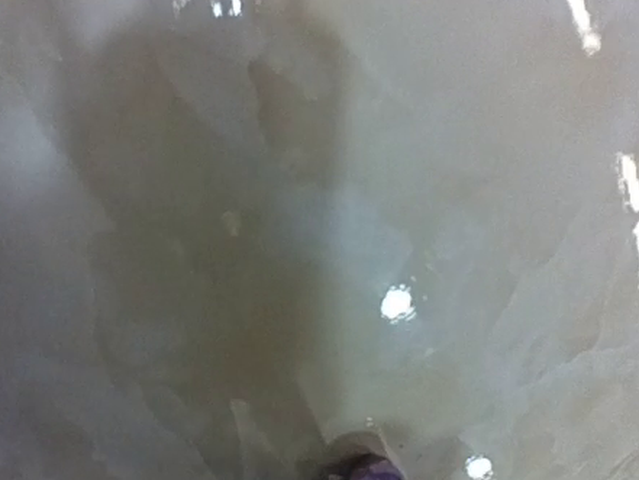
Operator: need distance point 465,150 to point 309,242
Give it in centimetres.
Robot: 3.0
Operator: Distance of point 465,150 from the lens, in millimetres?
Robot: 79
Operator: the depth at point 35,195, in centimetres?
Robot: 6.9
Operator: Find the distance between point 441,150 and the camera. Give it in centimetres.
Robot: 7.8
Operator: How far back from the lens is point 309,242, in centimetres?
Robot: 8.0
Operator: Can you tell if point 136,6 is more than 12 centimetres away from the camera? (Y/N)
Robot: N
